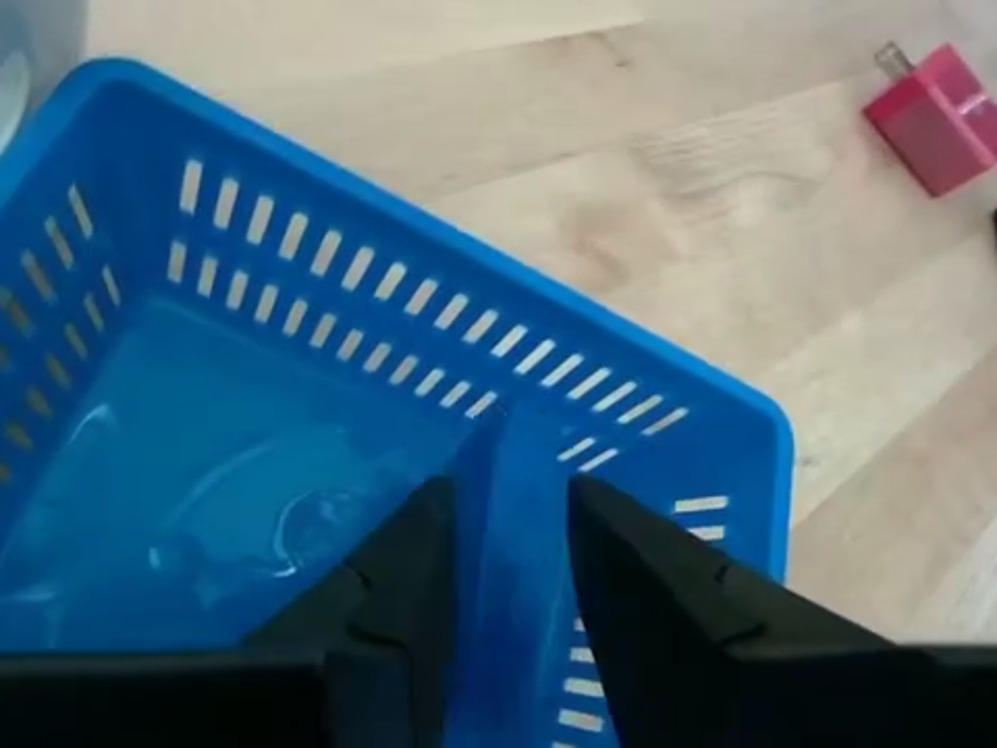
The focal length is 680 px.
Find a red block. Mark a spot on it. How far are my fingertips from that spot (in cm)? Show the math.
Where the fingertips would meet: pixel (508, 498), depth ≈ 11.0 cm
Red block: pixel (946, 125), depth ≈ 29.7 cm
Ahead = object depth - fingertip depth = 29.7 - 11.0 = 18.7 cm
Right of the fingertips ≈ 21.3 cm
Down from the fingertips ≈ -13.3 cm
Distance = √(ahead² + right² + down²) = √(18.7² + 21.3² + (-13.3)²) = 31.3 cm
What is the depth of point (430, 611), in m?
0.07
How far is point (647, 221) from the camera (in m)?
0.23
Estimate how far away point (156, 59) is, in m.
0.18
